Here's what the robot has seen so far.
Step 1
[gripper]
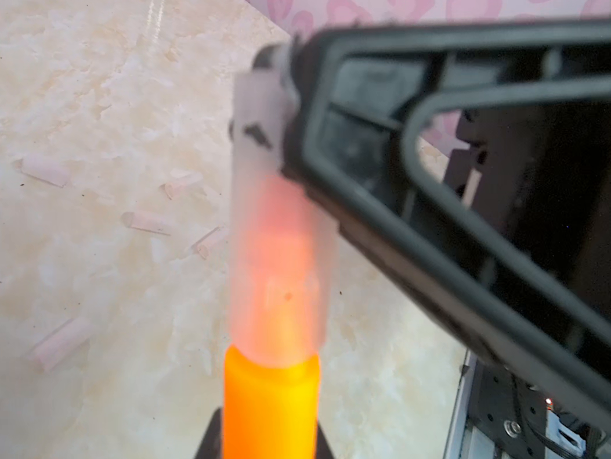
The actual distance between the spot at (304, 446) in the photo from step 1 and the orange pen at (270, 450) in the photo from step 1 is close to 0.6 centimeters.
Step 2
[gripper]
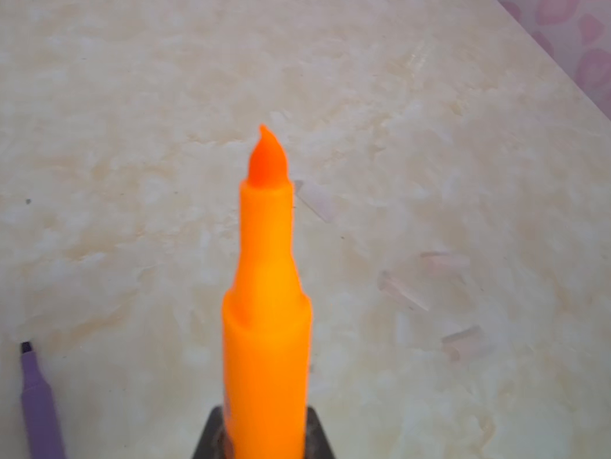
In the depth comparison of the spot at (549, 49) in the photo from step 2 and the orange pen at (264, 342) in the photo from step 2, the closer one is the orange pen at (264, 342) in the photo from step 2.
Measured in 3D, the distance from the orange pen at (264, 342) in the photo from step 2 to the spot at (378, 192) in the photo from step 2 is 31.9 centimeters.
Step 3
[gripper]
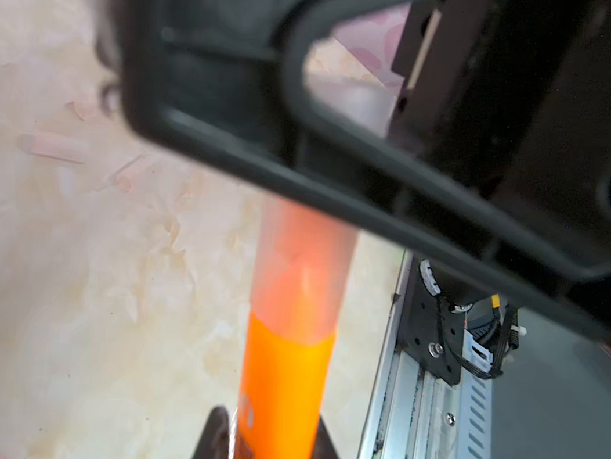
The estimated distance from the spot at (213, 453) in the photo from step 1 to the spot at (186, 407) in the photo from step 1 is 22.8 centimeters.
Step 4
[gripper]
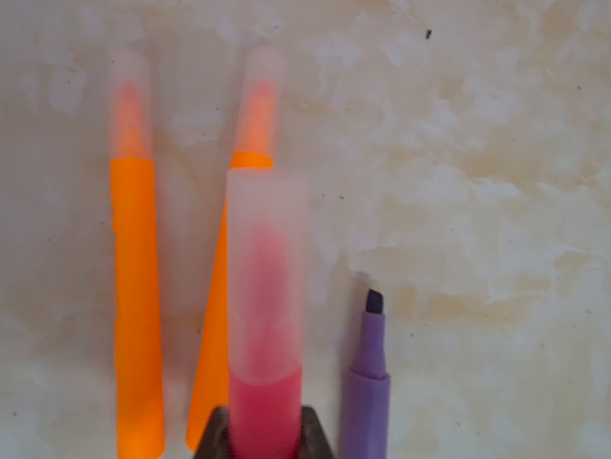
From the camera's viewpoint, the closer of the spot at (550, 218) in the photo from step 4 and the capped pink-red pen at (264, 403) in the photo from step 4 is the capped pink-red pen at (264, 403) in the photo from step 4.
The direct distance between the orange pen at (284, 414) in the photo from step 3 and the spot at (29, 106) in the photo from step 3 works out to 30.4 centimeters.
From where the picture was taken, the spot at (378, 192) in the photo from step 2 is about 36.8 centimeters away.
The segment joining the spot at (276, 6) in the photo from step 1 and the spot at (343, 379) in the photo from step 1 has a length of 61.5 centimeters.
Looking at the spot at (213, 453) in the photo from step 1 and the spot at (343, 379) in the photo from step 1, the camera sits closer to the spot at (213, 453) in the photo from step 1.
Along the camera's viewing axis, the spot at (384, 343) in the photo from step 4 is 14.9 centimeters out.
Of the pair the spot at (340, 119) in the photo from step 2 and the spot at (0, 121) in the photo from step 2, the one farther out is the spot at (340, 119) in the photo from step 2.
